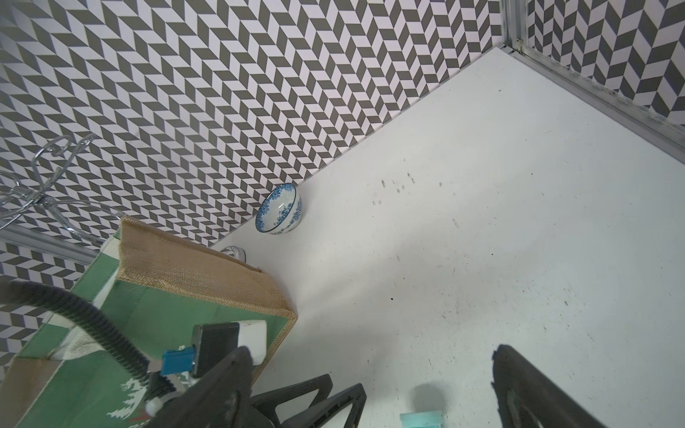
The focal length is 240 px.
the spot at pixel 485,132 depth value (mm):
395
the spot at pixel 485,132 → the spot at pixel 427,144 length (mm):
95
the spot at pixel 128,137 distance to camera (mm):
501
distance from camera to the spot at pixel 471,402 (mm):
243
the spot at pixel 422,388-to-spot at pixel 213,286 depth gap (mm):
63
